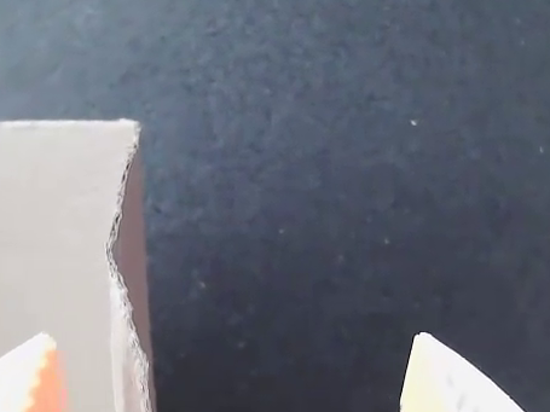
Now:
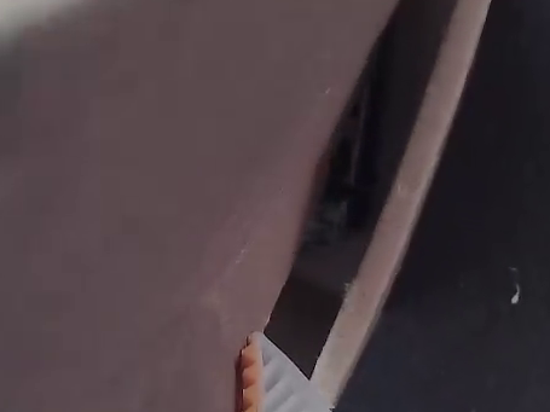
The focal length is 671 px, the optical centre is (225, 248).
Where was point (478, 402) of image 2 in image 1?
out of view
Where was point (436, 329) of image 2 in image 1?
out of view
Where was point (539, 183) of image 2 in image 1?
out of view
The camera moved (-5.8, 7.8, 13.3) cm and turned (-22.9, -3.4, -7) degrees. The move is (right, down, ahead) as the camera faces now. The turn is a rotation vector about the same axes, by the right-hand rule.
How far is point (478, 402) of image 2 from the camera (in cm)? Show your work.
In image 1: out of view, so can't triangulate
Estimated depth ~ 20.1 cm
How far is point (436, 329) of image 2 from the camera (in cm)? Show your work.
In image 1: out of view, so can't triangulate
Estimated depth ~ 20.2 cm
